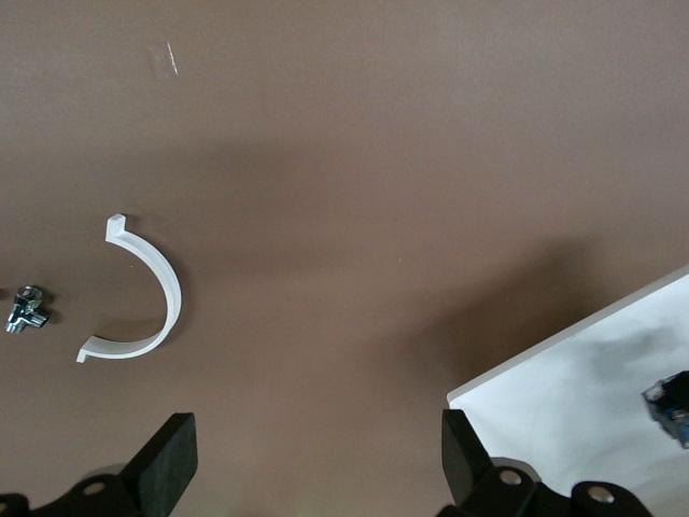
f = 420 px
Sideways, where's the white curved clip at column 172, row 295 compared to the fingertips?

That's 7.4 inches left.

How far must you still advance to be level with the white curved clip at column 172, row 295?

The white curved clip at column 172, row 295: 12.0 inches.

